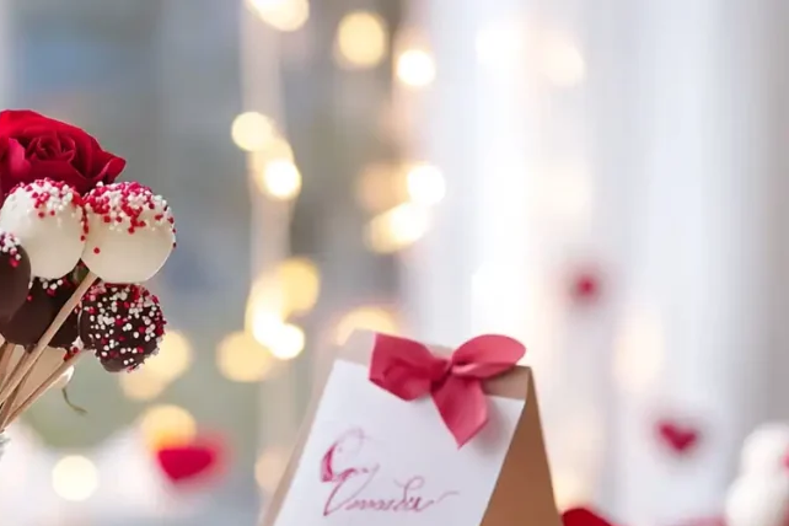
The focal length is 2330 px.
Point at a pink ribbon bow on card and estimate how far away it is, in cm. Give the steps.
Position in the image: (444, 376)
Endpoints: (370, 368), (511, 368)
Span in pixels = 511 - 370 = 141 px
Physical span ~ 7.2 cm
Depth = focal length * physical span / span in pixels = 2330 * 7.2 / 141 = 119.0 cm
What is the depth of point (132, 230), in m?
1.061
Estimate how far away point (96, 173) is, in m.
1.104
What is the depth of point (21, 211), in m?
1.049
